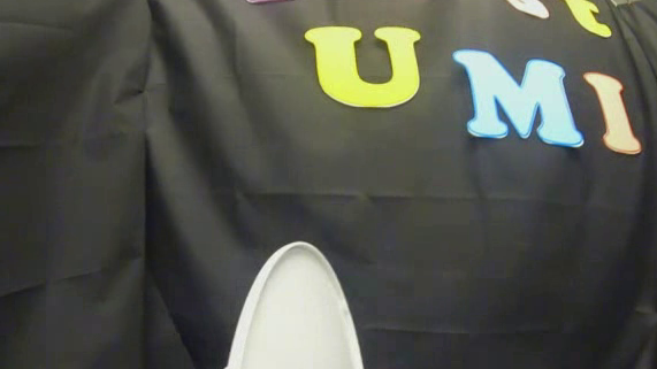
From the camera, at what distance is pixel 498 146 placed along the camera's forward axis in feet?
3.329

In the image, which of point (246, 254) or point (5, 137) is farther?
point (246, 254)

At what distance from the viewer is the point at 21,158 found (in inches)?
26.63

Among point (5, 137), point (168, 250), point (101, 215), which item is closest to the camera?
point (5, 137)

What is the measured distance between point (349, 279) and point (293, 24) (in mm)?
953

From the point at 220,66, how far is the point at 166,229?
0.635 m

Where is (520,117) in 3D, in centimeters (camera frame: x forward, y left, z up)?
(101.5, -57.6, 26.5)

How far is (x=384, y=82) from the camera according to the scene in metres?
1.109

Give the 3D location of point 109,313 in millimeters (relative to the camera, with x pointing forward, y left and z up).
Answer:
(830, 584, -376)

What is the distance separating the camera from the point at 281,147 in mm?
1111

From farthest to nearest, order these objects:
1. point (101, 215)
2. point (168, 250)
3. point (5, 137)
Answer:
point (168, 250) → point (101, 215) → point (5, 137)

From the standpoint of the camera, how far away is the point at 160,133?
3.600 ft

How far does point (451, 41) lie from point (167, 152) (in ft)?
3.232

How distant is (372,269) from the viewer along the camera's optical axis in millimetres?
1025

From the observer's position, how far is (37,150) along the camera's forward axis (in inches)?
28.42

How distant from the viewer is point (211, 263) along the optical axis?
1071mm

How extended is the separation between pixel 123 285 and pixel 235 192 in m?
0.455

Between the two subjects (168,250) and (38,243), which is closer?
(38,243)

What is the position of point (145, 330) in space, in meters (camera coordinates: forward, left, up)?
(0.955, 0.548, -0.491)

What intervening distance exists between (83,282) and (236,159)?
0.590m

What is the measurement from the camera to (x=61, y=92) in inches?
31.75

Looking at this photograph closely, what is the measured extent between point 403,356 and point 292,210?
0.585 meters
